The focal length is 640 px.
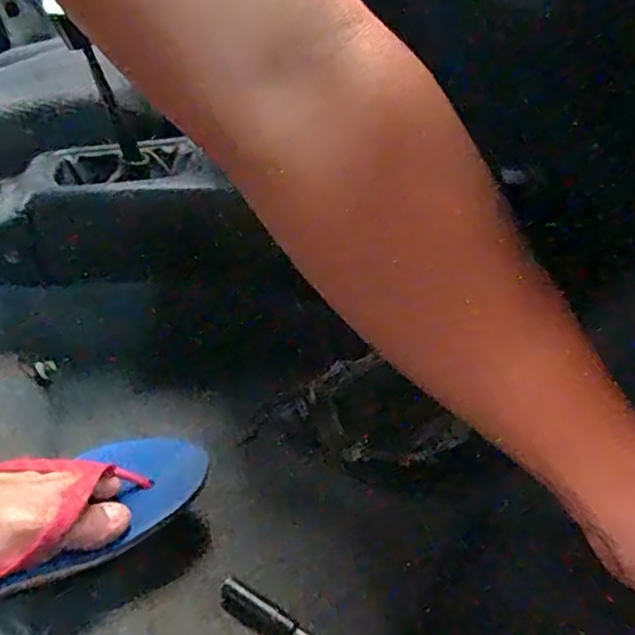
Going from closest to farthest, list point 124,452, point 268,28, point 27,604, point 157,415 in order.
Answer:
point 268,28 → point 27,604 → point 124,452 → point 157,415

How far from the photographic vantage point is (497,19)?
1.632ft

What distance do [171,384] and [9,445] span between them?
164mm

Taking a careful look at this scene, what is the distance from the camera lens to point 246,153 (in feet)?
0.884

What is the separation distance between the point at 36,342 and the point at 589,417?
572 millimetres

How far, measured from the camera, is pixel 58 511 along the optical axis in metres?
0.441

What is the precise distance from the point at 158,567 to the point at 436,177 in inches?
15.46

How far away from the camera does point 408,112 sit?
0.847ft

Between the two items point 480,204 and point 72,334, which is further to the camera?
point 72,334

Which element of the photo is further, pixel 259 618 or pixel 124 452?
pixel 124 452

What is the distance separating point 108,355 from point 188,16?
1.614 feet

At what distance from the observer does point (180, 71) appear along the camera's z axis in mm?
259

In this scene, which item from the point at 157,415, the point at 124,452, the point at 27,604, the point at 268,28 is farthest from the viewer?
the point at 157,415

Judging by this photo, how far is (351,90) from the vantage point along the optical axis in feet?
0.835

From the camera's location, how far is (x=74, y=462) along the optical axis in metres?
0.512

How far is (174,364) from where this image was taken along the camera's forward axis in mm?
684

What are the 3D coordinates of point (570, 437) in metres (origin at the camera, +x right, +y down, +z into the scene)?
(0.110, 0.052, 0.272)

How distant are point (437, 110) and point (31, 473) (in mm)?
414

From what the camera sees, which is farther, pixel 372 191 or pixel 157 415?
pixel 157 415

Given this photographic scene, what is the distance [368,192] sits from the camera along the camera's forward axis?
263mm

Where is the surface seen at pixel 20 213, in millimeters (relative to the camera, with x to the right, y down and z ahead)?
(-301, -106, 657)

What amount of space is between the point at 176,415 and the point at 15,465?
191 mm

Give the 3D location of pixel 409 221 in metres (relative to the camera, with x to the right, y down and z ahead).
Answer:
(0.038, -0.040, 0.264)
